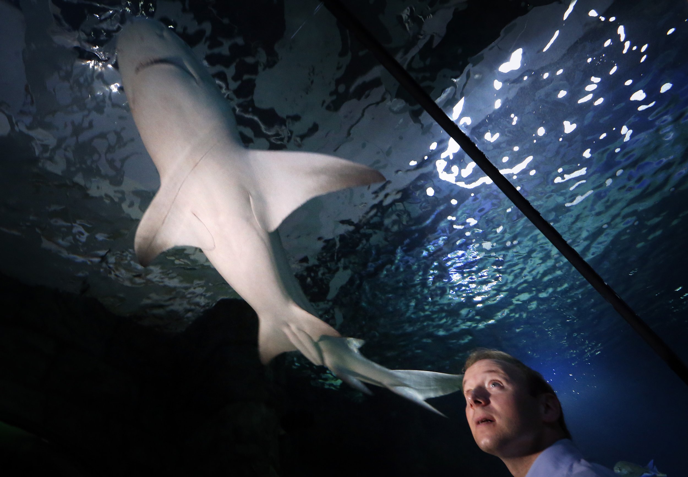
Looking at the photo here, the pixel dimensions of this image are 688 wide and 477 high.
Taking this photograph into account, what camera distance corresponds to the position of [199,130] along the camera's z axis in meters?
2.47

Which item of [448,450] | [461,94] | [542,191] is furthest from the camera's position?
[448,450]

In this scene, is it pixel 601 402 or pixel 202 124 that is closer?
pixel 202 124

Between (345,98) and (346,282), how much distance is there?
4.90 m

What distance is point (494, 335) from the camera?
14.4 metres

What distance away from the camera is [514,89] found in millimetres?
4746

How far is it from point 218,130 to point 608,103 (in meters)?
6.84

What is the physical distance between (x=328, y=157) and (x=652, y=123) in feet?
27.1

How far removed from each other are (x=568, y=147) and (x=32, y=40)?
822 cm

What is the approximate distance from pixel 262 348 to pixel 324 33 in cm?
393

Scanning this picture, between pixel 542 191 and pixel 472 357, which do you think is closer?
pixel 472 357

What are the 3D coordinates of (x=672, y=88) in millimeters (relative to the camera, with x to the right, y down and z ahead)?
(6383, -2904, 6117)

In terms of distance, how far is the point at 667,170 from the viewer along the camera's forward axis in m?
8.66

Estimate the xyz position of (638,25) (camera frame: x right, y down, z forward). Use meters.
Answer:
(4.28, -3.10, 4.58)

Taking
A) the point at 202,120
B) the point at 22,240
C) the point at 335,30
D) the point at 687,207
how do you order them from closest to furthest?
the point at 202,120 < the point at 335,30 < the point at 22,240 < the point at 687,207

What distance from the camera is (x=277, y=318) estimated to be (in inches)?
143

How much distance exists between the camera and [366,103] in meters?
4.32

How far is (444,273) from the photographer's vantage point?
29.7 ft

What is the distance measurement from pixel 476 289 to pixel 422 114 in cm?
766

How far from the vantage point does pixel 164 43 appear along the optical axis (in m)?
2.31

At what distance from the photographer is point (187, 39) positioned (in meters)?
3.29

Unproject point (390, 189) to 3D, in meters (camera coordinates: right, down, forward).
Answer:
(0.86, -0.90, 5.80)

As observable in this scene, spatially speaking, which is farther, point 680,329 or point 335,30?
point 680,329
